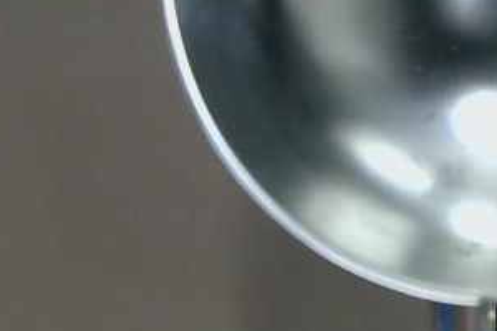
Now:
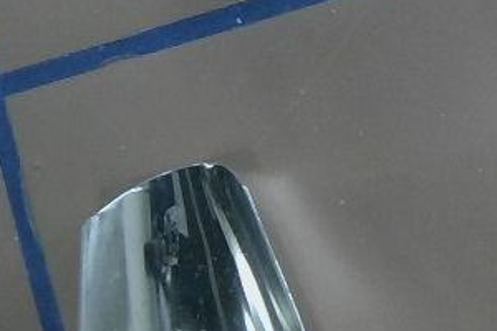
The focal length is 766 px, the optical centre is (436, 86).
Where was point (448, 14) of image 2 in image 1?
out of view
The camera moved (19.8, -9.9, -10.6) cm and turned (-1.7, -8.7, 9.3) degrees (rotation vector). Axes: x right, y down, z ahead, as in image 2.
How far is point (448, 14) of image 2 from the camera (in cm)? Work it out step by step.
Match in image 1: out of view, so can't triangulate
Depth ~ 31.0 cm
